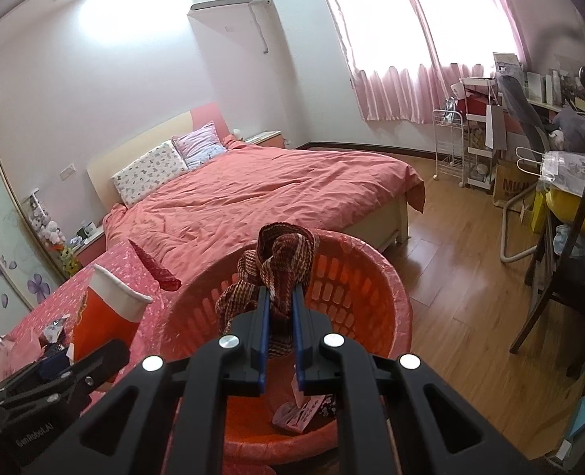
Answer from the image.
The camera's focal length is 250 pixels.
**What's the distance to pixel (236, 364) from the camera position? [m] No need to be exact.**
0.07 metres

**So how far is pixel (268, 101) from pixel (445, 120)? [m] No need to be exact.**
2.05 metres

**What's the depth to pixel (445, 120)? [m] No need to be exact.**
1.36 metres

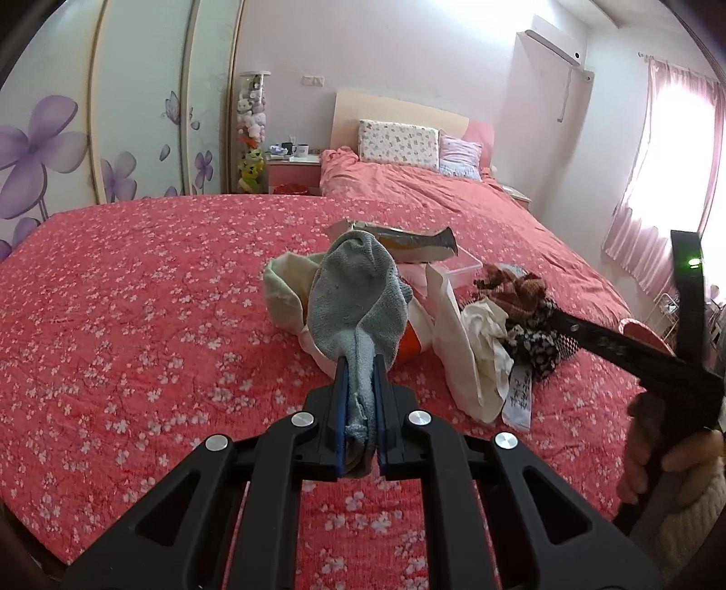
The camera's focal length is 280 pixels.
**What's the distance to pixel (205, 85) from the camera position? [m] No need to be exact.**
1.24 metres

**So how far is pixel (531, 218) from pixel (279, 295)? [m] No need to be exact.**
1.94 metres

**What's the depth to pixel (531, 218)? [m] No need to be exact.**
1.61 metres

